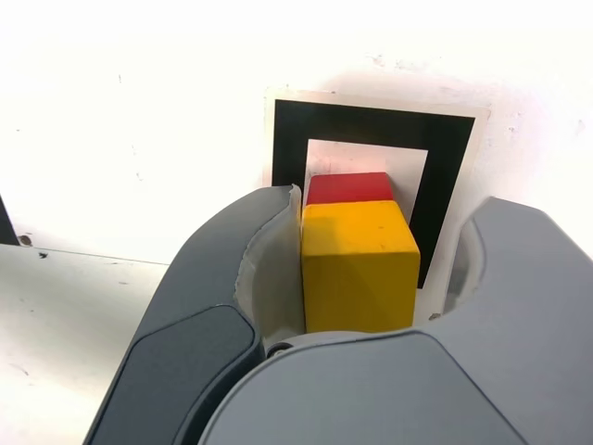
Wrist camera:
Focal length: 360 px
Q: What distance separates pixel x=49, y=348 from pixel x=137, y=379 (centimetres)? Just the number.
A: 29.6
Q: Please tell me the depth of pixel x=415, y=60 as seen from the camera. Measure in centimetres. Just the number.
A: 16.4
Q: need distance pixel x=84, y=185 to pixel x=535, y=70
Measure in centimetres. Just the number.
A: 24.3
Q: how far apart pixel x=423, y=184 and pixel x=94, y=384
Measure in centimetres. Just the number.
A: 31.4
